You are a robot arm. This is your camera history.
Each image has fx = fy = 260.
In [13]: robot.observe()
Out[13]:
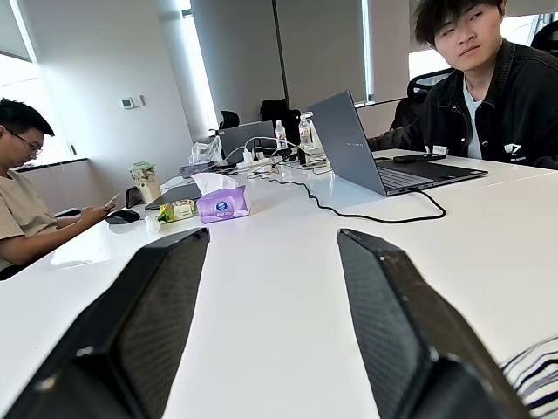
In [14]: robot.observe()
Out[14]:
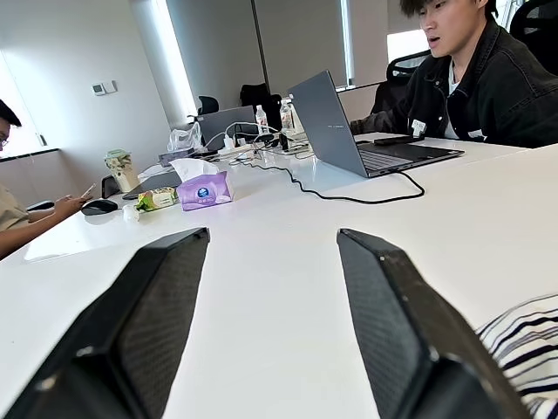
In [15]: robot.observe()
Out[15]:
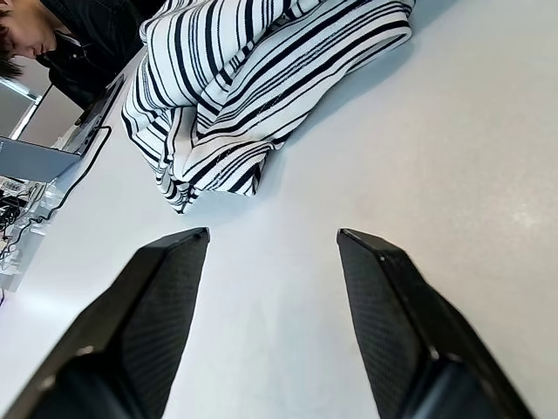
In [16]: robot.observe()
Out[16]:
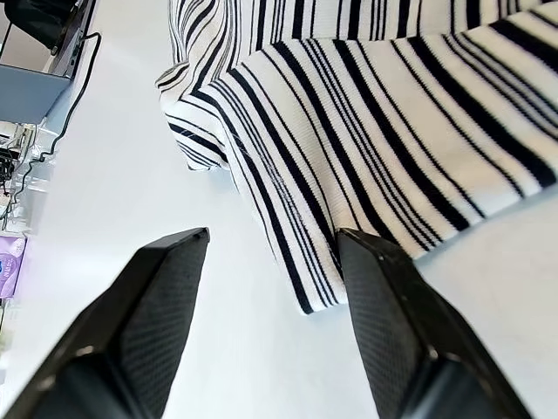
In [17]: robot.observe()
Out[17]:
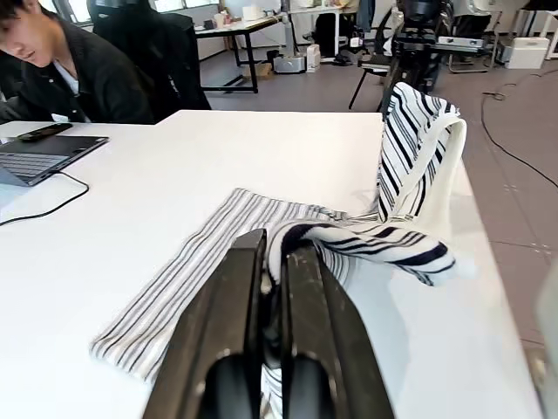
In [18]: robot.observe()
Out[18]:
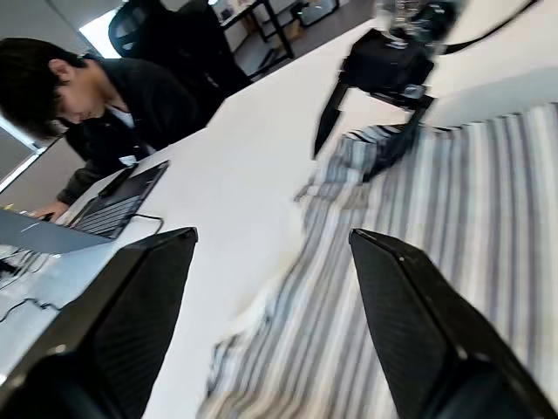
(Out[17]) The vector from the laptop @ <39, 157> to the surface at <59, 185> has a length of 195 mm.
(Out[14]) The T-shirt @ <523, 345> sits 189 mm from the camera.
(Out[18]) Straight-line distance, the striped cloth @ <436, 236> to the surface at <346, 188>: 113 mm.
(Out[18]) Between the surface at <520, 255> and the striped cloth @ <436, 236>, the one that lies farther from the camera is the striped cloth @ <436, 236>.
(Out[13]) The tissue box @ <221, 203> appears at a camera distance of 659 mm.
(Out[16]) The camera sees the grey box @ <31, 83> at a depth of 519 mm.
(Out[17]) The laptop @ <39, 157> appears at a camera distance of 659 mm.
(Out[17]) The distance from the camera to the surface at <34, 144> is 731 mm.
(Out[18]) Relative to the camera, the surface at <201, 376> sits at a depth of 248 mm.
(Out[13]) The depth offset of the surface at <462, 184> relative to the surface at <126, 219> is -213 mm.
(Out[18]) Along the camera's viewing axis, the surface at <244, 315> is 264 mm out.
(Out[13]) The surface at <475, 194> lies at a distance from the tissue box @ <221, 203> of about 556 mm.
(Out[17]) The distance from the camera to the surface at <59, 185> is 555 mm.
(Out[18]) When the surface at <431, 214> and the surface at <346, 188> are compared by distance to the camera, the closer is the surface at <431, 214>.
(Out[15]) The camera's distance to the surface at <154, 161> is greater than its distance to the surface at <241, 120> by 37 mm.
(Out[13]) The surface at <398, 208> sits 537 mm from the camera.
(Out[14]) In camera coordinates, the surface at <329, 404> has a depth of 185 mm.
